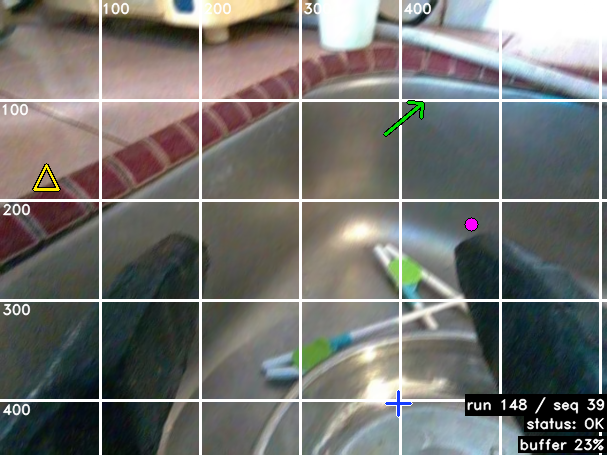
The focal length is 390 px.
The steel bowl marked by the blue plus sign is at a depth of 185 mm.
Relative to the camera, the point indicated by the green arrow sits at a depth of 258 mm.
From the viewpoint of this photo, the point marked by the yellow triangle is 149 mm away.
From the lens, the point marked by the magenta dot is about 281 mm away.
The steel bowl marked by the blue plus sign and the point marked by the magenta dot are 150 mm apart.
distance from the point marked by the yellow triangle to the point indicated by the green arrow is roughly 220 mm
